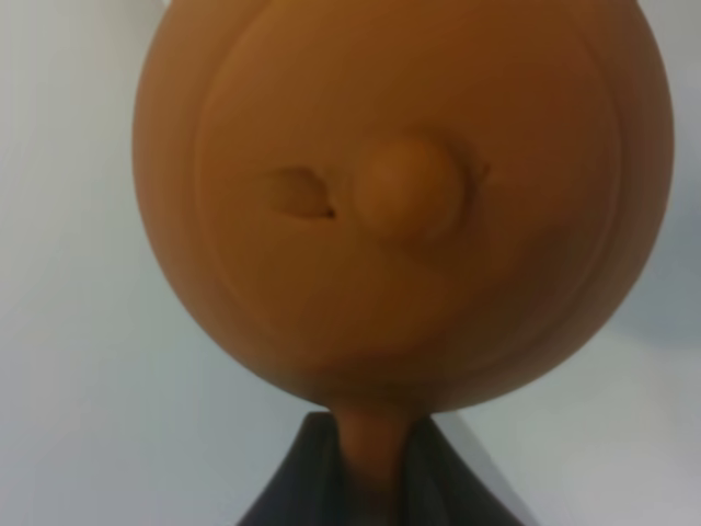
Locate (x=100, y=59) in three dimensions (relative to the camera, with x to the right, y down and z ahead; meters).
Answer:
(-0.127, -0.103, 0.332)

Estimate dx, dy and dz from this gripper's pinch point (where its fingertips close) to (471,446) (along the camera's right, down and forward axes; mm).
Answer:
(51, 55, 192)

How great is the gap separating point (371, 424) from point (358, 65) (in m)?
0.054

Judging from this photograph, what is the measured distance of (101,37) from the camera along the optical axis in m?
0.332

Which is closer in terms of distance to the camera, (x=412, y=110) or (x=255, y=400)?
(x=412, y=110)

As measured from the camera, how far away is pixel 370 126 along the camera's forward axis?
0.088 metres

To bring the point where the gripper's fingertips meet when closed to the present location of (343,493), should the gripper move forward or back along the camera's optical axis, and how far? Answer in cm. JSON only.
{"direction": "back", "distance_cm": 2.3}

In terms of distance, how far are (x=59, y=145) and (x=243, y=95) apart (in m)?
0.272

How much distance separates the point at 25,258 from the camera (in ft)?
1.041

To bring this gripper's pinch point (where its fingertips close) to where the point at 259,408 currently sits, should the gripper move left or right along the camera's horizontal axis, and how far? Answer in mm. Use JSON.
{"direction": "left", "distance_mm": 53}

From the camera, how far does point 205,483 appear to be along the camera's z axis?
33.2cm

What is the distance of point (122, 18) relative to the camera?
328 mm

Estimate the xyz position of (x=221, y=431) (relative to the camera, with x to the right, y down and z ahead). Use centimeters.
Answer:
(-6.7, 8.2, 33.2)

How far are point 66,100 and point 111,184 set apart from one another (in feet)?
0.151

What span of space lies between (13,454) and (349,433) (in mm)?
275

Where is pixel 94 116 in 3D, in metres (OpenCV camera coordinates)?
(-0.130, -0.075, 0.331)

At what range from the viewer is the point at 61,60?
1.081 ft

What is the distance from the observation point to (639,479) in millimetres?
235

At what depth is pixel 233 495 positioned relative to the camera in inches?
13.14

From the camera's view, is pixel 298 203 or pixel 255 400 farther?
pixel 255 400

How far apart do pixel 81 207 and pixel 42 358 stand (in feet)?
0.244

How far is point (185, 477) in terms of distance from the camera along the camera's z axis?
0.331 meters

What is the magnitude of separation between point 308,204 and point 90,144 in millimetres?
274

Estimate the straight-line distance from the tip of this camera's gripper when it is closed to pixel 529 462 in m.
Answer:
0.184
